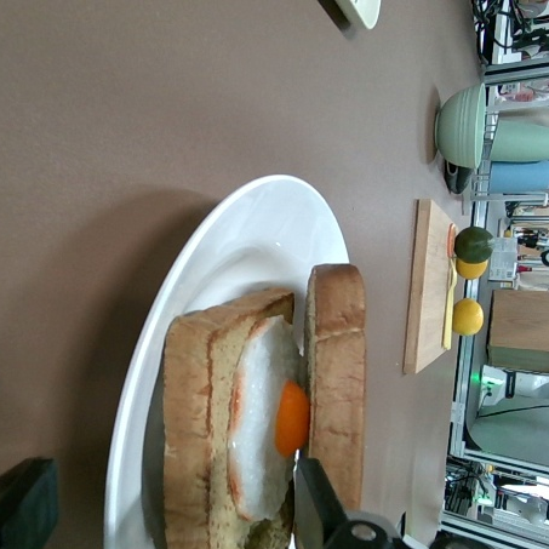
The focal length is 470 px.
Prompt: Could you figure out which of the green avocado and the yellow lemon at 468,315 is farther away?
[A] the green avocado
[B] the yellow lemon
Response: [B]

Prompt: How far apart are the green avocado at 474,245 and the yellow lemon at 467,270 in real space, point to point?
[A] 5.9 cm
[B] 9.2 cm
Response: [B]

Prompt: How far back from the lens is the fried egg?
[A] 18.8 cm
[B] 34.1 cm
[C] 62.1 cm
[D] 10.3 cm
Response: [A]

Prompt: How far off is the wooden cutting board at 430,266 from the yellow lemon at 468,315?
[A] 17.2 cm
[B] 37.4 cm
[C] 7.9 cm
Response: [B]

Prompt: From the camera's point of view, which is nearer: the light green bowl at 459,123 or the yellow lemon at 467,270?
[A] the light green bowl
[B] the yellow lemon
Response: [A]

